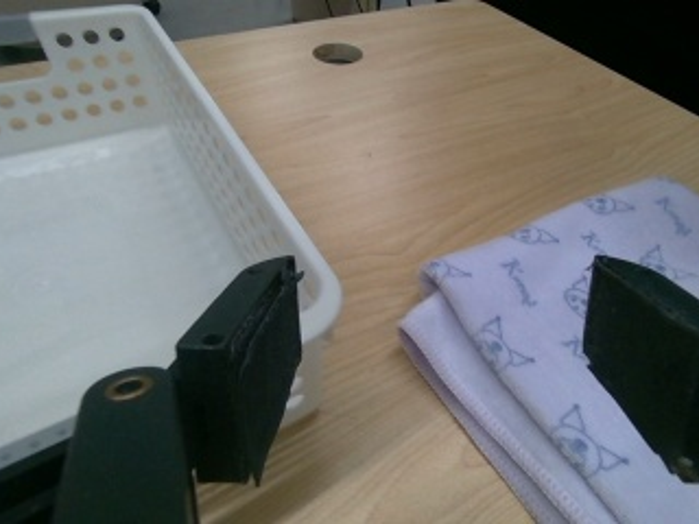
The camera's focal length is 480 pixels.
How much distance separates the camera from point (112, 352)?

237 millimetres

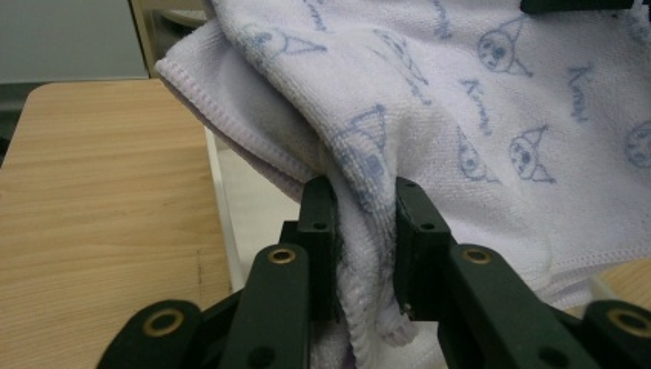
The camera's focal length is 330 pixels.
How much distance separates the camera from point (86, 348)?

207 millimetres

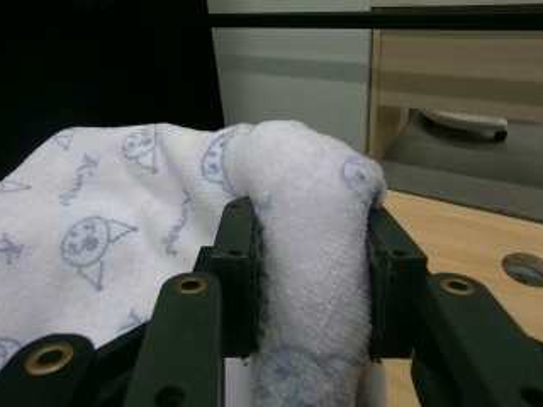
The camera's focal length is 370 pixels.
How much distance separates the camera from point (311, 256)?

86 millimetres

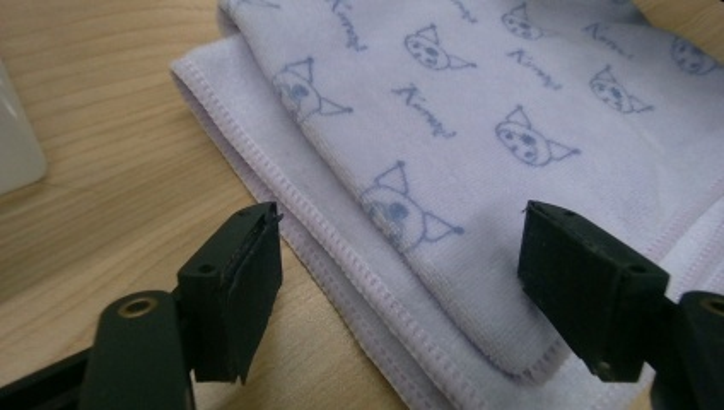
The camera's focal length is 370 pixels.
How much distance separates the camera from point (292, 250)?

120 millimetres

